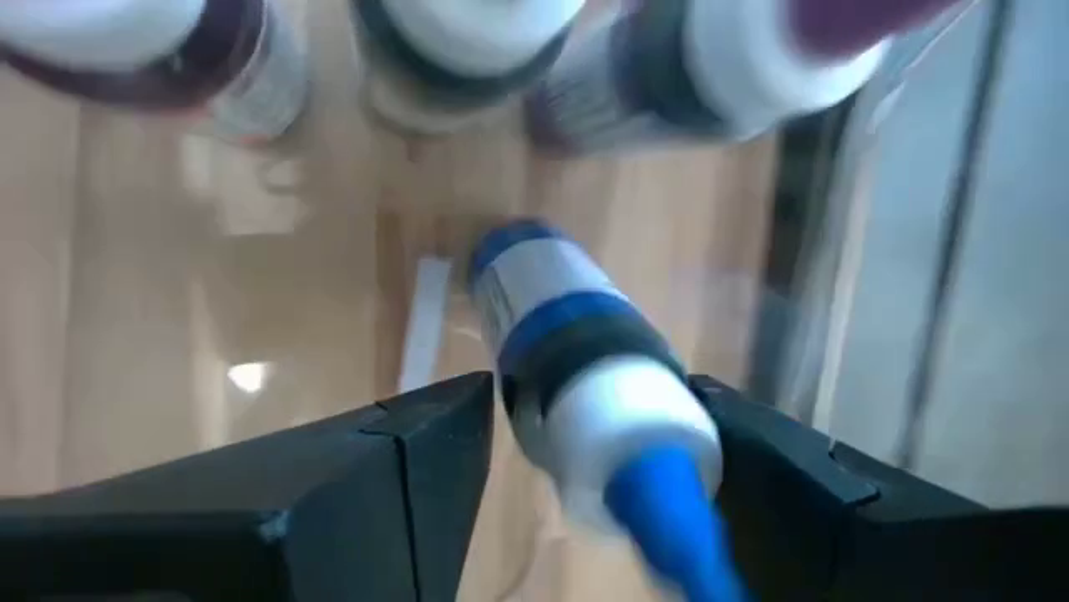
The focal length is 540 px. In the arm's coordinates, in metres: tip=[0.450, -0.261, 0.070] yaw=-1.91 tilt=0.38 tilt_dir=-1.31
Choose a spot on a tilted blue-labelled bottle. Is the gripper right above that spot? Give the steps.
Tilted blue-labelled bottle: at (568, 377)
Going straight down, the gripper lands at: (511, 330)
Gap right in the picture: about -0.014 m (measured in the arm's xy plane; from this camera angle, the point appears right of the landing spot)
Gap up in the picture: about 0.011 m (measured in the arm's xy plane; from this camera angle, the point appears below the landing spot)
Picture right, in the arm's axes = (cos(yaw), sin(yaw)) = (cos(-1.91), sin(-1.91)) = (-0.333, -0.943)
Picture up, in the arm's axes = (-sin(yaw), cos(yaw)) = (0.943, -0.333)
Move = gap right * picture right + gap up * picture up = -0.014 * (-0.333, -0.943) + 0.011 * (0.943, -0.333) = (0.015, 0.010) m
Target = tip + move = (0.450, -0.261) + (0.015, 0.010) = (0.465, -0.251) m
Distance to move = sqrt(0.015^2 + 0.010^2) = 0.018 m
Lined up (within 0.02 m)? 0.018 < 0.02, so yes
